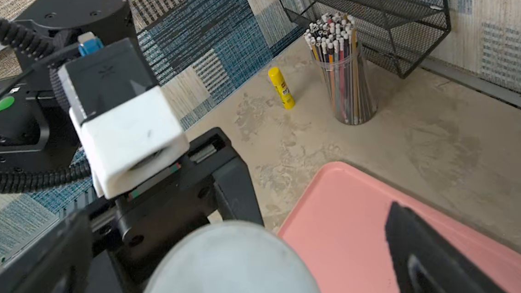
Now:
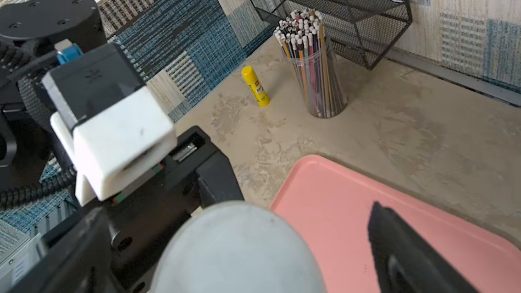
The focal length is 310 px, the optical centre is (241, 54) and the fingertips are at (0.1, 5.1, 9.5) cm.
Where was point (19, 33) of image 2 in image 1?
[54, 23]
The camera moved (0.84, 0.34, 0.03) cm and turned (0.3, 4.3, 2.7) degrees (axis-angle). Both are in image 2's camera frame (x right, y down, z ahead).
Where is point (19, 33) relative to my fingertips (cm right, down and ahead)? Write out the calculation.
Match in image 1: (54, 23)
Lens distortion: small
Corrected for the turn = (54, 23) rotated by (-0.3, -4.3, -2.7) degrees = (19, 33)
Disparity in x = 19 − 19 = 0 px, too small to triangulate
Estimated depth ≈ 17.9 cm
Right of the camera = (x − centre x) × depth / focal length = (19 − 241) × 17.9 / 310 = -12.8 cm
Down from the camera = (y − centre y) × depth / focal length = (33 − 54) × 17.9 / 310 = -1.2 cm
Offset = (right, down, depth) − fingertips = (-12.8, -1.2, 17.9) − (0.1, 5.1, 9.5) = (-12.9, -6.3, 8.4) cm
Between the fingers? no
